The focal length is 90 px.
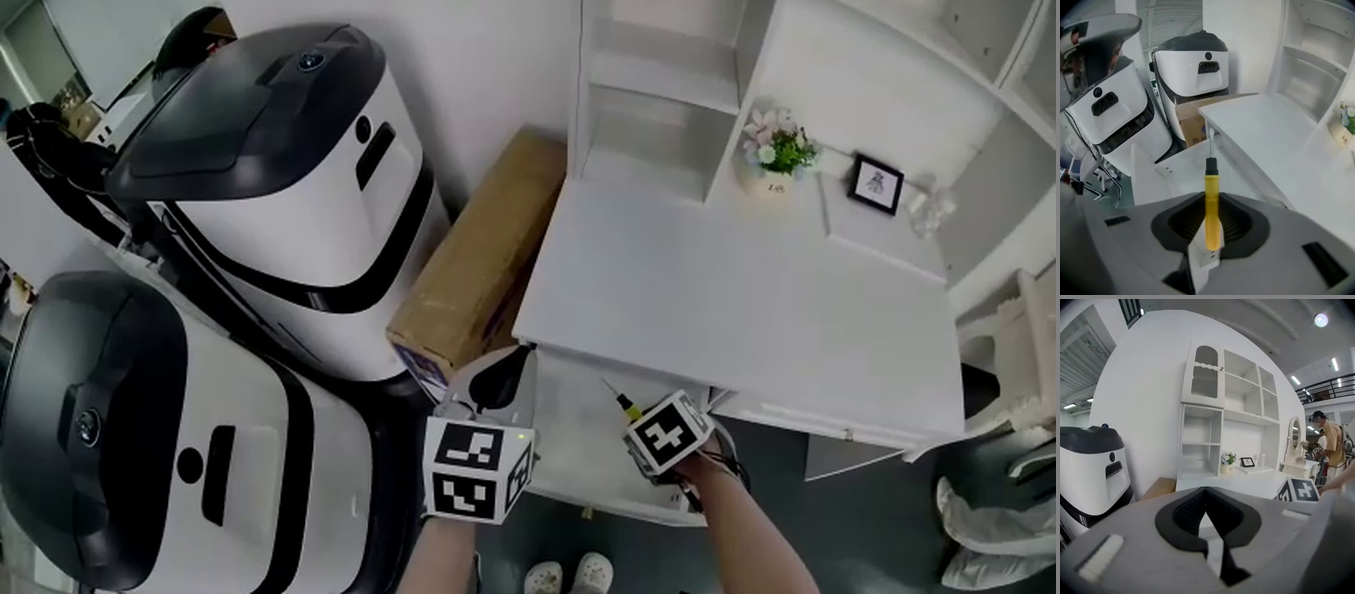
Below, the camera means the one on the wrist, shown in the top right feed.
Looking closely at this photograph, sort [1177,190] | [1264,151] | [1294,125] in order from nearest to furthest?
[1264,151], [1294,125], [1177,190]

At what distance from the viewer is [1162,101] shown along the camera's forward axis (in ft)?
2.197

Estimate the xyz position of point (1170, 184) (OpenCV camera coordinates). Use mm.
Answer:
(-147, 147, 321)

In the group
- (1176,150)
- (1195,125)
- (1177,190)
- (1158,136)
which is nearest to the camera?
(1177,190)

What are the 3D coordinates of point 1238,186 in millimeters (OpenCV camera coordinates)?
(111, 141, 291)

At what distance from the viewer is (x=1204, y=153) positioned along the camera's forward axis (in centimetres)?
36.7

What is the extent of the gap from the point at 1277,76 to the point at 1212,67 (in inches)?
15.98

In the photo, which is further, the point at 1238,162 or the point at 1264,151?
the point at 1238,162

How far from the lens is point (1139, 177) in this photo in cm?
16.6

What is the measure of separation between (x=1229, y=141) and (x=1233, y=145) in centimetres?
1.5

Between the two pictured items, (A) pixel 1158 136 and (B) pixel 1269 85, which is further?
(A) pixel 1158 136

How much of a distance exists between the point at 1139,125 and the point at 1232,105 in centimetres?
59.3

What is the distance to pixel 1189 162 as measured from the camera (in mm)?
355

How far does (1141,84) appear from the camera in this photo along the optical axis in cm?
43.7

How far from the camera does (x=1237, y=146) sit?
0.527 feet

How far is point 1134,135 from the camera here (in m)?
0.511

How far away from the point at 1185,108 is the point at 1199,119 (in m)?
0.101

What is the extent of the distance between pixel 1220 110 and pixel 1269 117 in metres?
0.144

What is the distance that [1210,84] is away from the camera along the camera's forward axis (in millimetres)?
562

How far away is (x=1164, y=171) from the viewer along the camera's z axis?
317 millimetres

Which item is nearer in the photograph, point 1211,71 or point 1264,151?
point 1264,151

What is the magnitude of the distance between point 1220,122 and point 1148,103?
1.966 feet

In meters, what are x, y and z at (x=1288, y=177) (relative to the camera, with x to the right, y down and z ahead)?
(0.137, 0.051, 0.113)
